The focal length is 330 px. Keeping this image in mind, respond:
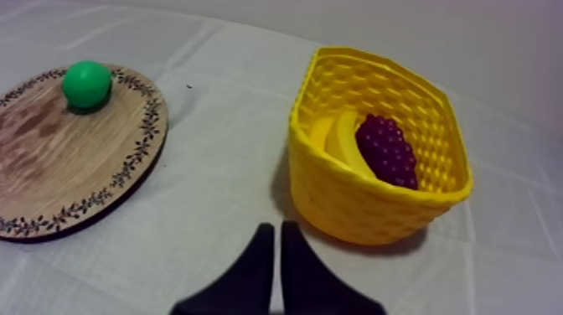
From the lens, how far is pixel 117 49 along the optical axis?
0.470 m

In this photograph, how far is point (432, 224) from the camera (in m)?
0.353

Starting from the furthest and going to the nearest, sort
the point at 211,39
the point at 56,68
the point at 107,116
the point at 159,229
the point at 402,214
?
1. the point at 211,39
2. the point at 56,68
3. the point at 107,116
4. the point at 159,229
5. the point at 402,214

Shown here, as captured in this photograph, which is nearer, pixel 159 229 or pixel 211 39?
pixel 159 229

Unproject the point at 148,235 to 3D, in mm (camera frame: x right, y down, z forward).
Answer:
(-129, 70, 271)

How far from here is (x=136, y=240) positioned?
0.264 meters

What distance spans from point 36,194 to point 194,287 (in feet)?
0.646

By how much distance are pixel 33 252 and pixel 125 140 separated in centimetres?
16.4

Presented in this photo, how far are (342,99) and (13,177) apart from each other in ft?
1.385

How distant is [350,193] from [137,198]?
20.3cm

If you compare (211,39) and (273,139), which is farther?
(211,39)

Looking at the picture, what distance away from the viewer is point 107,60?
0.446 meters

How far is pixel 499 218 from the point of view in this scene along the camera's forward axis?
0.384 m

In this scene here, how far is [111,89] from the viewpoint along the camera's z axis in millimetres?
392

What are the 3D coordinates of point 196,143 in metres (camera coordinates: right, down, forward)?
(-0.108, -0.017, 0.363)

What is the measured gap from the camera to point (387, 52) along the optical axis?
23.72 inches

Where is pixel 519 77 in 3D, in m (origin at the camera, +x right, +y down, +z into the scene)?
(0.504, -0.180, 0.574)

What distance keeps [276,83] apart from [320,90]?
0.104m

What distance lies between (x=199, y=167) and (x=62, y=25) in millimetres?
495

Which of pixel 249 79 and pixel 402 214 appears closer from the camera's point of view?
pixel 402 214

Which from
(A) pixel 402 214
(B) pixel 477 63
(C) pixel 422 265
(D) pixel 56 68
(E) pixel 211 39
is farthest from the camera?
(B) pixel 477 63

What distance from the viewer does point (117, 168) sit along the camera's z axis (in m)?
0.304

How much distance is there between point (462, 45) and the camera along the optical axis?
1.848ft
